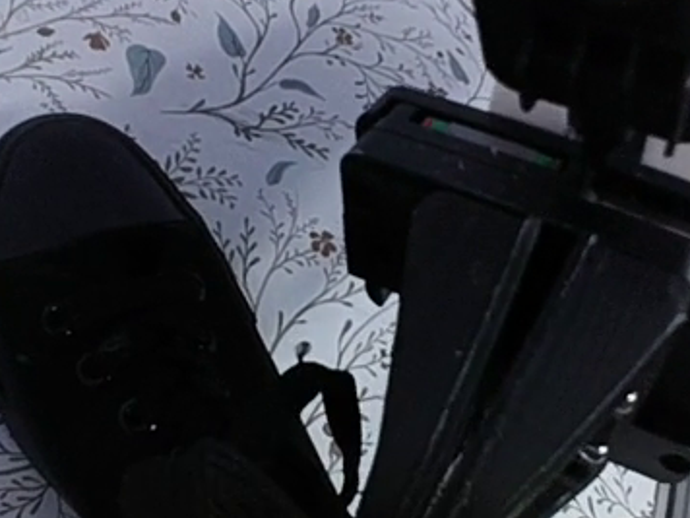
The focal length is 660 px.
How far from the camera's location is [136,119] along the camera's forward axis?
266 millimetres

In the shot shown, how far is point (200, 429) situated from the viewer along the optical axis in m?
0.161

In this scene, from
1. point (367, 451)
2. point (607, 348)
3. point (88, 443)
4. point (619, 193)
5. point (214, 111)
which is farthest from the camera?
point (214, 111)

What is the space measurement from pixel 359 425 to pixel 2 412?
134 mm

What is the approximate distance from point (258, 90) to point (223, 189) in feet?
0.232

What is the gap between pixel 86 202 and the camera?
179 millimetres

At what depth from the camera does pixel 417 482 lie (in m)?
0.094

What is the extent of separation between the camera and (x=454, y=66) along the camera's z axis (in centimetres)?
45.7

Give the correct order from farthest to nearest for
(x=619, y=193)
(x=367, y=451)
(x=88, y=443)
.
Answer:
(x=367, y=451)
(x=88, y=443)
(x=619, y=193)

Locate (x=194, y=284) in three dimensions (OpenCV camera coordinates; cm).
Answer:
(-4.5, 0.7, 19.4)

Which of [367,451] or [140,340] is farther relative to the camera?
[367,451]

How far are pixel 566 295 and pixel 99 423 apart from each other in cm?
11.8

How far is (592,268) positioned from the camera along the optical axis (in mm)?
100

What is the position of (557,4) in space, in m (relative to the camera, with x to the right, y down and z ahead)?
(0.025, -0.030, 0.072)

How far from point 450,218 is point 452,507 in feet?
0.157

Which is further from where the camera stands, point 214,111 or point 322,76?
point 322,76

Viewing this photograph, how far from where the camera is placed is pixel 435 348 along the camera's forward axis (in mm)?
102

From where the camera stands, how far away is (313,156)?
318mm

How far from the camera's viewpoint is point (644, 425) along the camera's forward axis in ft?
0.425

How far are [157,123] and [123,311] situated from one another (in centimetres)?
12.7

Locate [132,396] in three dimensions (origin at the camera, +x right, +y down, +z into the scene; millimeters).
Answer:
(-54, 35, 161)

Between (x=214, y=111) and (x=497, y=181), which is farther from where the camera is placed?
(x=214, y=111)

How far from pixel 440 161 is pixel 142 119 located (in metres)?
0.184
